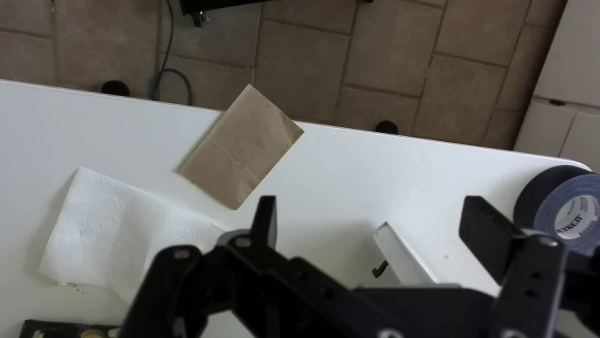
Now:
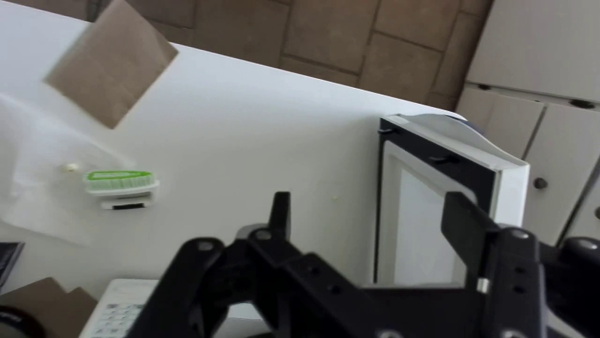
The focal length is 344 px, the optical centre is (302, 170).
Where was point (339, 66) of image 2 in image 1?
[400, 91]
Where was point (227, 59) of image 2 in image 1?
[349, 133]
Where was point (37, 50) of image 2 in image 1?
[168, 143]
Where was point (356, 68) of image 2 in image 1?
[418, 91]
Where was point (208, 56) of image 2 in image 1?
[330, 131]
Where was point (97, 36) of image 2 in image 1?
[226, 124]
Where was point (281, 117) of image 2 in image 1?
[399, 183]
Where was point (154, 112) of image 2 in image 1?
[276, 189]
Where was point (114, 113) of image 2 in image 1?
[238, 195]
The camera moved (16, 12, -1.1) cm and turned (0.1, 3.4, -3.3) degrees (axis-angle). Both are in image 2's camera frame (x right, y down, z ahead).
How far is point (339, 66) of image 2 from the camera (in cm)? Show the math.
Match in image 1: (400, 91)
Lens distortion: small
Corrected for the turn = (400, 91) rotated by (-0.1, -3.4, 3.3) degrees = (383, 98)
Disparity in x = 383 - 339 = 44 px
Pixels from centre = 383 - 302 = 81 px
Depth = (focal length * move right - pixels from centre * move ahead) / disparity = (344 * 16 - 81 * (-1.1)) / 44 = (5504 - (-89.1)) / 44 = 5593.1 / 44 = 127.1 cm
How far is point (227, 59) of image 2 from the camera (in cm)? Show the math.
Match in image 1: (349, 133)
Lens distortion: small
Corrected for the turn = (349, 133) rotated by (-0.1, -3.4, 3.3) degrees = (330, 136)
Disparity in x = 330 - 227 = 103 px
Pixels from centre = 330 - 302 = 28 px
Depth = (focal length * move right - pixels from centre * move ahead) / disparity = (344 * 16 - 28 * (-1.1)) / 103 = (5504 - (-30.8)) / 103 = 5534.8 / 103 = 53.7 cm
